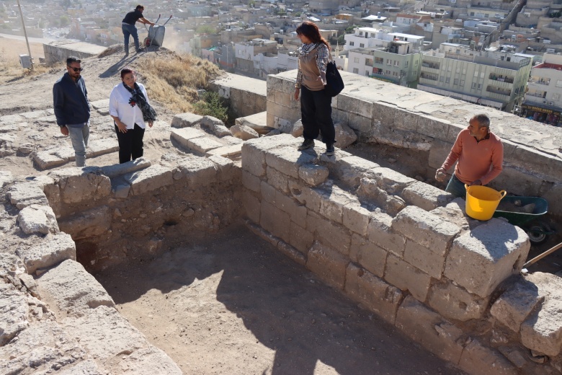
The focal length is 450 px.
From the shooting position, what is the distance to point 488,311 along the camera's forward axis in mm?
4078

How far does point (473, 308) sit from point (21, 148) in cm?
678

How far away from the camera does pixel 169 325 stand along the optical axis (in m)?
4.82

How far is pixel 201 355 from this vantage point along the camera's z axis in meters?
4.43

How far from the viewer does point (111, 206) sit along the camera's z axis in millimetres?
5801

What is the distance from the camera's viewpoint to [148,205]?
19.7 ft

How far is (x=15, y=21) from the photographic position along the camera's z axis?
66.3 m

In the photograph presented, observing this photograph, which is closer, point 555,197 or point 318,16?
point 555,197

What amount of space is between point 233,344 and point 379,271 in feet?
5.76

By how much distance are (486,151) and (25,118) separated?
7977mm

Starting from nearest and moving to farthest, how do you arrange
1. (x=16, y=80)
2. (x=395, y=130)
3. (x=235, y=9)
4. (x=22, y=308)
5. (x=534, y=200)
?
(x=22, y=308) < (x=534, y=200) < (x=395, y=130) < (x=16, y=80) < (x=235, y=9)

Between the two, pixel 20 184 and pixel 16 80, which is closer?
pixel 20 184

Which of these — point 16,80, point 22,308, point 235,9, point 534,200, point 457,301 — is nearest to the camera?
point 22,308

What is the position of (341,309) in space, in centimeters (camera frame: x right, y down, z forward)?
(69, 139, 508)

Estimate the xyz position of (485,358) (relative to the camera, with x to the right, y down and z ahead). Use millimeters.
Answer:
(1852, 1552, 4039)

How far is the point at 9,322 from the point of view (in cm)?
324

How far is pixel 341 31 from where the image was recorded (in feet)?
177

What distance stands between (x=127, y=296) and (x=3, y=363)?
7.94ft

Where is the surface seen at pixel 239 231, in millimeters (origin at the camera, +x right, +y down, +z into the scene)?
(-619, 651, 6652)

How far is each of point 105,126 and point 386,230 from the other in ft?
19.4

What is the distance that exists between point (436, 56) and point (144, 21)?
85.7ft

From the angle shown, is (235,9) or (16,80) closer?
(16,80)

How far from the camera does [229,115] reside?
12.3 meters
